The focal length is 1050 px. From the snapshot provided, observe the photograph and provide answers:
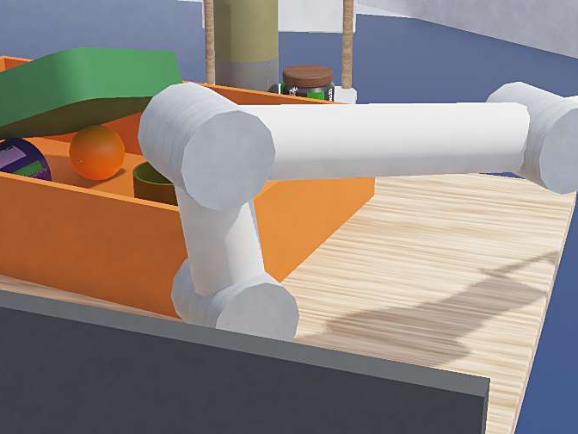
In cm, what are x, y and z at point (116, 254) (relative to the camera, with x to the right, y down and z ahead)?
(-17.7, 3.8, 107.8)

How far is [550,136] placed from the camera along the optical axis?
0.887 metres

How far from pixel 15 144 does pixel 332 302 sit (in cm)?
46.1

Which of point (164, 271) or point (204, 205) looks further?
point (164, 271)

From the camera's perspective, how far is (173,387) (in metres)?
0.639

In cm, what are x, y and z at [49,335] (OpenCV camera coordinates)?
(-15.0, 7.4, 65.7)

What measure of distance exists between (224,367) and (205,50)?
93.00 inches

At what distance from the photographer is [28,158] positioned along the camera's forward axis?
4.203 ft

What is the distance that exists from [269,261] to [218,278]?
10.45 inches

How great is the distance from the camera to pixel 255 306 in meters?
0.852

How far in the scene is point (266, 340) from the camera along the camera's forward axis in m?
0.623

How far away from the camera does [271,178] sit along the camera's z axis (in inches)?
32.92

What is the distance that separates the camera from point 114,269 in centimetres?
108.6

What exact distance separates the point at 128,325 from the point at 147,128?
23.1 cm

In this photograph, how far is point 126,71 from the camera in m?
1.232

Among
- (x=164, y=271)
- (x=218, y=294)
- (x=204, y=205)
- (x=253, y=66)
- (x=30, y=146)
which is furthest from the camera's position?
(x=253, y=66)

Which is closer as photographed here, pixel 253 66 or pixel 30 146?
pixel 30 146
